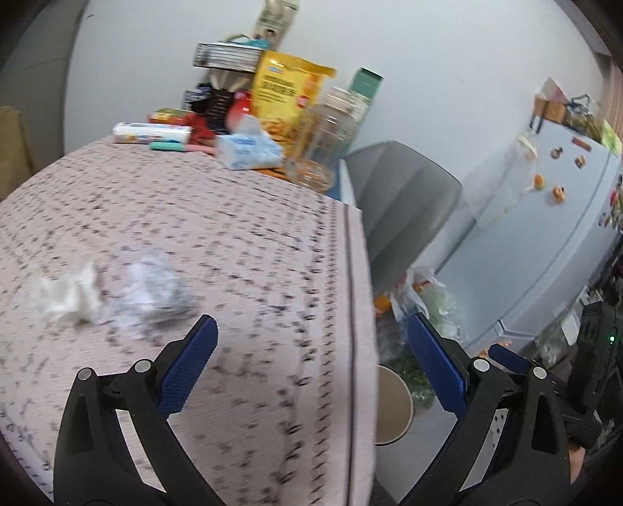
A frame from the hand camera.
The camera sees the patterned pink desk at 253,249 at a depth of 12.0 inches.
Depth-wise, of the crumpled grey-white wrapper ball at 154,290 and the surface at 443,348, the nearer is the surface at 443,348.
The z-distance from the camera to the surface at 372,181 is 32.7 inches.
